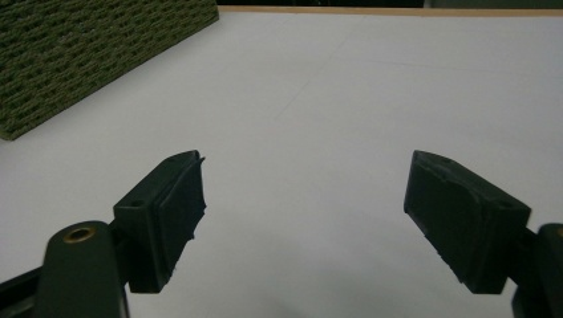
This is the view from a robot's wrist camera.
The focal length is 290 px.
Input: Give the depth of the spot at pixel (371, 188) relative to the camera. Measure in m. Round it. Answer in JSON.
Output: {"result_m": 0.19}
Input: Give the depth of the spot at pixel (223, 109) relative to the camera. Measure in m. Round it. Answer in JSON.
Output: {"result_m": 0.29}
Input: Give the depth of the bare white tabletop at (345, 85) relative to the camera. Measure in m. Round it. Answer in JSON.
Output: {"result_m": 0.29}
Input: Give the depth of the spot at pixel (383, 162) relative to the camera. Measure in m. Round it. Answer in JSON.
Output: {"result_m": 0.21}
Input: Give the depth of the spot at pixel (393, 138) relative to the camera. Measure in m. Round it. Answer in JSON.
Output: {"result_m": 0.23}
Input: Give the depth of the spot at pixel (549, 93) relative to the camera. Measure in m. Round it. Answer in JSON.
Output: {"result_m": 0.24}
